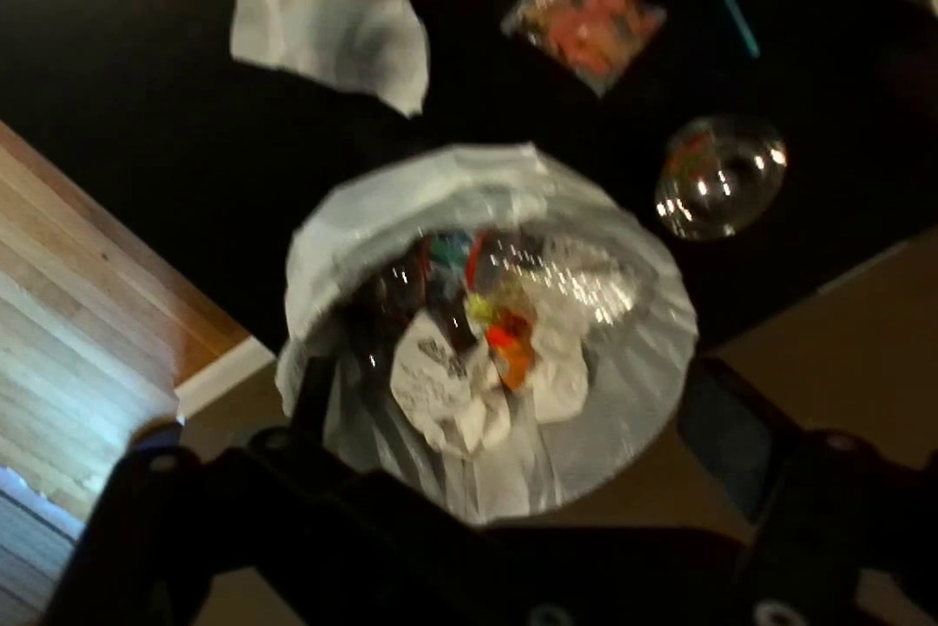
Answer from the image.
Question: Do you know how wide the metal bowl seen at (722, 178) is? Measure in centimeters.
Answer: About 11.7 centimeters

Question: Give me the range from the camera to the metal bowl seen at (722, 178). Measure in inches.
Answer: About 24.4 inches

